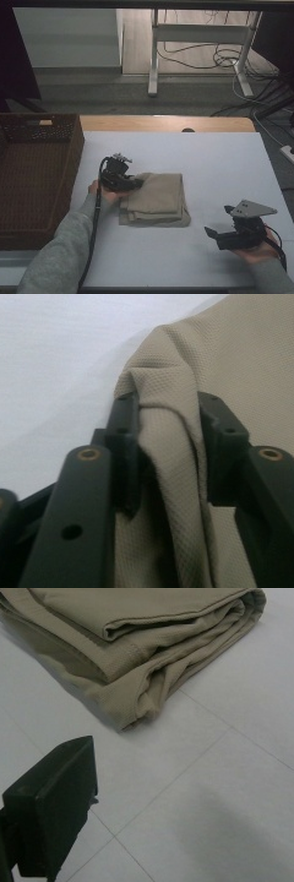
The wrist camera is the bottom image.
Taking the spot at (233, 792) as the closer one, how much farther is the spot at (32, 691) (inches)? -> Roughly 2.2 in.
Let me know the depth of the cloth at (134, 641). Measure in inches. -> Roughly 6.6 in.
Is the spot at (57, 707) less than 3 in from the camera? (Y/N) -> N.
How far is the cloth at (134, 641) away from the spot at (48, 766) (inches)? -> Roughly 4.6 in.
Estimate the camera's range to the spot at (130, 776). Measure in inches. -> Roughly 6.1 in.
